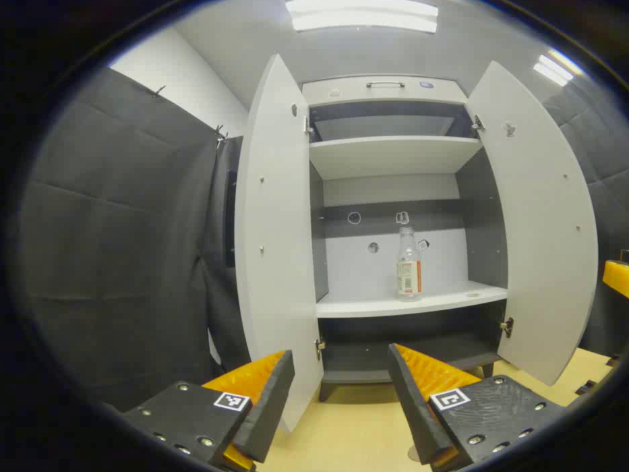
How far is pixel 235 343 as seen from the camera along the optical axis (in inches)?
36.34

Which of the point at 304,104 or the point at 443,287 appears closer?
the point at 304,104

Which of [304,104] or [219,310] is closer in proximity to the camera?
[304,104]

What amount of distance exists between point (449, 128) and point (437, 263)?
22.36 inches

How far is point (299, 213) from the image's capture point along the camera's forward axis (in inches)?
16.32

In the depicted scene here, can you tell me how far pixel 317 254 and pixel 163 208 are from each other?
2.482 feet

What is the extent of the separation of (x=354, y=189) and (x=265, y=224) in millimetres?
539

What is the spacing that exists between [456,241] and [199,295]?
1144mm

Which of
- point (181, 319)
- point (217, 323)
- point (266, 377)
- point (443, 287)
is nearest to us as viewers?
point (266, 377)

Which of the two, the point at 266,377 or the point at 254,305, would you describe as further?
the point at 254,305

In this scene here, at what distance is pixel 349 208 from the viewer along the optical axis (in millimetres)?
743

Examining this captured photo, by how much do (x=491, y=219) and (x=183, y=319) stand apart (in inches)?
48.65

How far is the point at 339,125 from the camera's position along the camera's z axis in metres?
0.64

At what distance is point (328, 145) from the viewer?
0.52 m

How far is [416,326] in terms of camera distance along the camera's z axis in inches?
24.72

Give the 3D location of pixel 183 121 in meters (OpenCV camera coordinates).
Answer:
(-0.768, -0.732, 0.884)

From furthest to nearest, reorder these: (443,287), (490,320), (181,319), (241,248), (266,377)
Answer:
(181,319) → (443,287) → (490,320) → (241,248) → (266,377)

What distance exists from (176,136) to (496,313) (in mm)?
1558

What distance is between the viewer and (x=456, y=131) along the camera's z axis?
53.3 cm

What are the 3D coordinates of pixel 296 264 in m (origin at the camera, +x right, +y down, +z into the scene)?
(-0.032, 0.056, 0.371)

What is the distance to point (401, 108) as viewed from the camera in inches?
20.03

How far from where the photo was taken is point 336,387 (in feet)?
1.71

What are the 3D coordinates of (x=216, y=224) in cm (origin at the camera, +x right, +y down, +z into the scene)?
(-51.1, -7.1, 103.3)
